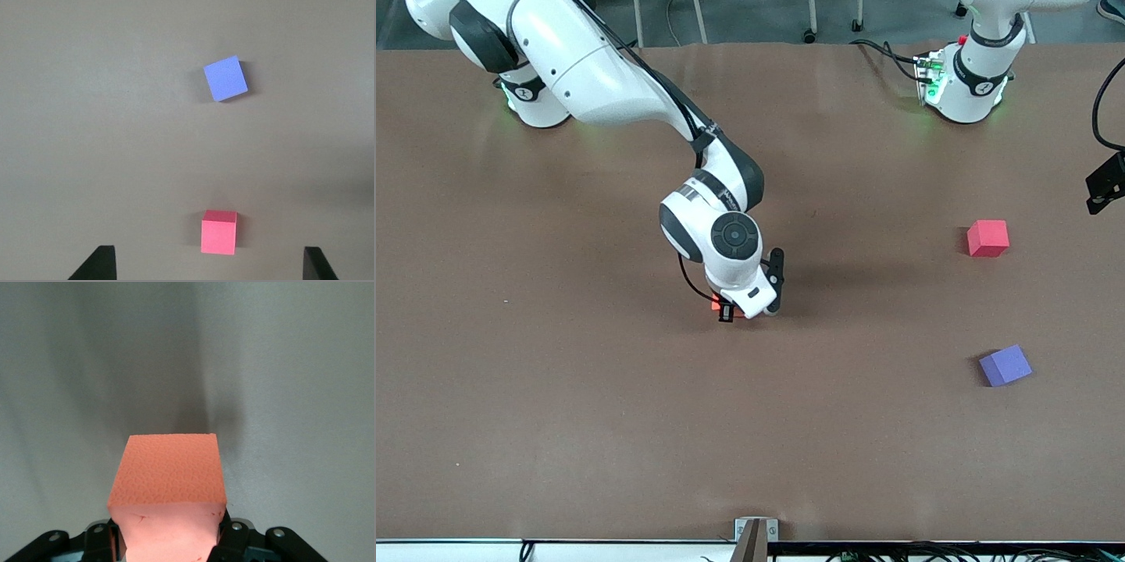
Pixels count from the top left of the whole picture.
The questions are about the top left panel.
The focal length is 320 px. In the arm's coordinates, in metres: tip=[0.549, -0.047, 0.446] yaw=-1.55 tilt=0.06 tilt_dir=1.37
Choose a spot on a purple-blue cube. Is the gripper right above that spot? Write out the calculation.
Purple-blue cube: pixel (225, 78)
Going straight down, the gripper lands at: (237, 159)
Offset right in the picture ≈ -0.015 m
Offset up in the picture ≈ 0.146 m
Picture right, in the arm's axes = (cos(yaw), sin(yaw)) = (cos(-1.55), sin(-1.55)) = (0.021, -1.000)
Picture up, in the arm's axes = (-sin(yaw), cos(yaw)) = (1.000, 0.021)
Move = offset right × picture right + offset up × picture up = -0.015 × (0.021, -1.000) + 0.146 × (1.000, 0.021) = (0.146, 0.018) m
Goal = tip + move = (0.549, -0.047) + (0.146, 0.018) = (0.695, -0.029) m
Distance to move = √(0.146² + 0.018²) = 0.147 m
Lined up (within 0.02 m)? 0.147 ≥ 0.02, so no
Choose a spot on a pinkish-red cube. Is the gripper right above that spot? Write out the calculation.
Pinkish-red cube: pixel (219, 234)
Going straight down, the gripper lands at: (237, 159)
Offset right in the picture ≈ -0.034 m
Offset up in the picture ≈ -0.130 m
Picture right, in the arm's axes = (cos(yaw), sin(yaw)) = (cos(-1.55), sin(-1.55)) = (0.021, -1.000)
Picture up, in the arm's axes = (-sin(yaw), cos(yaw)) = (1.000, 0.021)
Move = offset right × picture right + offset up × picture up = -0.034 × (0.021, -1.000) + (-0.130) × (1.000, 0.021) = (-0.131, 0.031) m
Goal = tip + move = (0.549, -0.047) + (-0.131, 0.031) = (0.418, -0.016) m
Distance to move = √((-0.131)² + 0.031²) = 0.135 m
Lined up (within 0.02 m)? 0.135 ≥ 0.02, so no
